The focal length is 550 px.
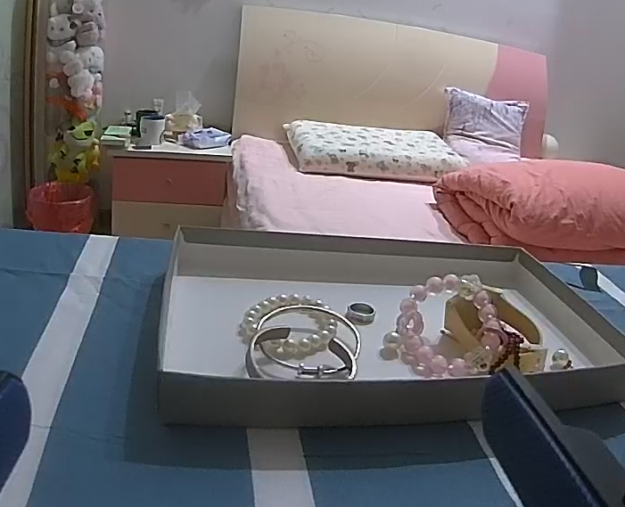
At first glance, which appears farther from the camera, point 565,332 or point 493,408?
point 565,332

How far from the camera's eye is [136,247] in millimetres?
479

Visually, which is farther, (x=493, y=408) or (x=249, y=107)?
(x=249, y=107)

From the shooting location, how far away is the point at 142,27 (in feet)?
6.787

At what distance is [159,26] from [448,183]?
134.4 cm

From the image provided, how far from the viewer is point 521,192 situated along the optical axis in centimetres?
133.2

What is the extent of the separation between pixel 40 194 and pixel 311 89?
1.190 m

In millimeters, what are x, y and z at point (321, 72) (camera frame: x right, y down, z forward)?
(46, -760, 2225)

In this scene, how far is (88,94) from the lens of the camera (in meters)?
1.946

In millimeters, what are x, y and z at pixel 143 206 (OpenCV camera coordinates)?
(-644, -178, 2015)

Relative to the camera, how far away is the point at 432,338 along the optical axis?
39.8cm

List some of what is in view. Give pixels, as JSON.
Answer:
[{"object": "pink bead bracelet", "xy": [425, 335]}, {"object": "pearl bracelet", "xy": [291, 326]}]

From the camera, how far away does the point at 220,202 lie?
2053 millimetres

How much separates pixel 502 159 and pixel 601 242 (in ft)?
3.145

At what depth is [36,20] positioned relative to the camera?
1.945 meters

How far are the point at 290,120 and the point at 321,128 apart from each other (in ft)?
0.600

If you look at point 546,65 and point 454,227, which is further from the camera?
point 546,65

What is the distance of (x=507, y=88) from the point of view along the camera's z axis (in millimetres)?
2393
